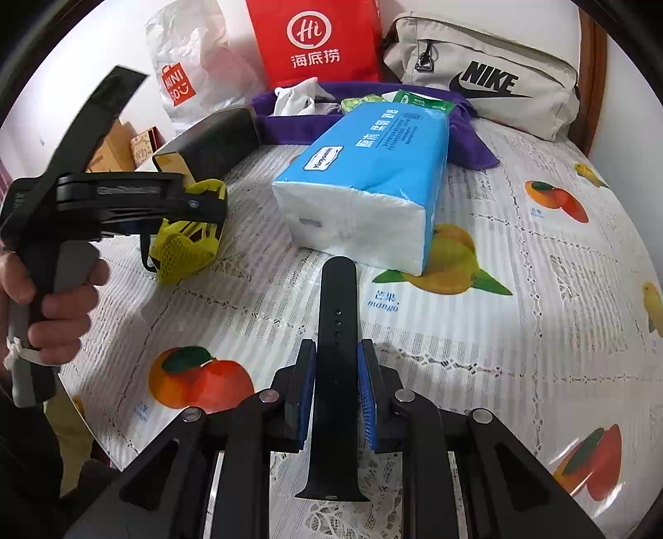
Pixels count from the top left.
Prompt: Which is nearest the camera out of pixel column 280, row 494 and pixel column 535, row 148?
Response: Pixel column 280, row 494.

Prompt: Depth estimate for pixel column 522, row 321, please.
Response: 12.1 cm.

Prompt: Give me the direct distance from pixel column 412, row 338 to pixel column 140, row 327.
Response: 19.3 cm.

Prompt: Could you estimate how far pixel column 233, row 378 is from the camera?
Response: 12.6 cm.

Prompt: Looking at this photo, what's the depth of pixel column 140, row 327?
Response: 15.2 cm.

